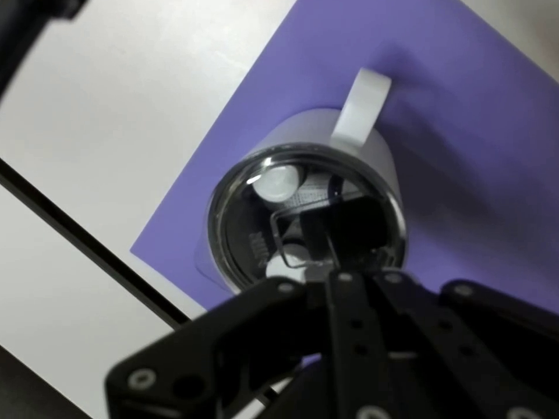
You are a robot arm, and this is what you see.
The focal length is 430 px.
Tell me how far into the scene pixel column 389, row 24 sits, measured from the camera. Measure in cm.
The camera is 23.2 centimeters from pixel column 389, row 24.
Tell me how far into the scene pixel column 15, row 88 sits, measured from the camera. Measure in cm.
The camera is 29.1 centimeters from pixel column 15, row 88.
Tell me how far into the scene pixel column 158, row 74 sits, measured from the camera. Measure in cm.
The camera is 26.8 centimeters from pixel column 158, row 74.
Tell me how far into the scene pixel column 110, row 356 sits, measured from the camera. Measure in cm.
The camera is 37.2 centimeters from pixel column 110, row 356.
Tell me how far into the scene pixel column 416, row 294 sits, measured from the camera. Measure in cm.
The camera is 12.0 centimeters from pixel column 416, row 294.
